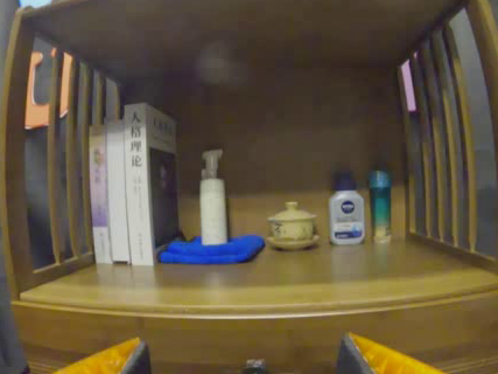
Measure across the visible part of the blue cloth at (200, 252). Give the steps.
Real size: about 15.5 cm
Edges: (159, 256), (262, 247)
Size in the image = sqrt((262 - 159)^2 + (256 - 247)^2) = 103 px
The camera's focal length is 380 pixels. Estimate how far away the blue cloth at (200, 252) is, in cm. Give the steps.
Distance = focal length * real size / size in the image = 380 * 15.5 / 103 = 57.2 cm
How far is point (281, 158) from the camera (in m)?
0.666
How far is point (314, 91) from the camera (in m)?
0.659
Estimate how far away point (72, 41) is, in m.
0.451
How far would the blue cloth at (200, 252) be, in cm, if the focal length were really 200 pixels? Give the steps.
Distance = focal length * real size / size in the image = 200 * 15.5 / 103 = 30.1 cm
